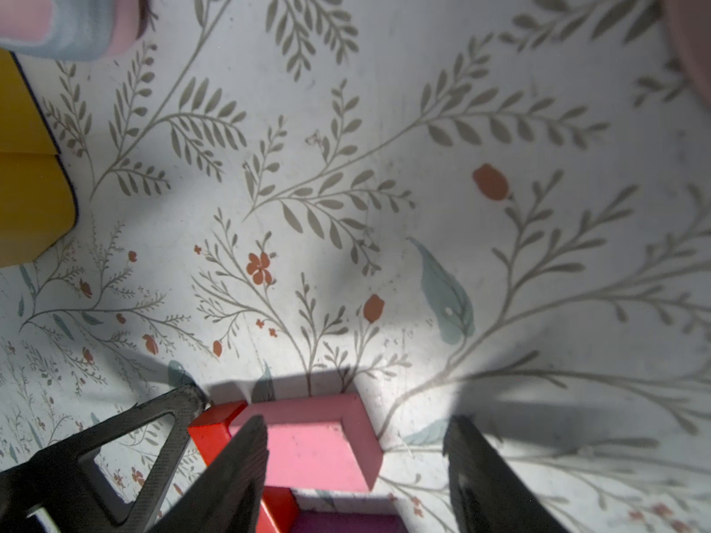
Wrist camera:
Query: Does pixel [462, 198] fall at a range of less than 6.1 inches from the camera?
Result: yes
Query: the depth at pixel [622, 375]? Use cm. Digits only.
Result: 7.7
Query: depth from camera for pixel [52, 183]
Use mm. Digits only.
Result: 148
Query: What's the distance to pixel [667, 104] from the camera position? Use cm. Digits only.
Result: 6.0
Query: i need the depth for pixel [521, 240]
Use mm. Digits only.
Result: 78
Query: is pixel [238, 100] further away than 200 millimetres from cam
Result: no
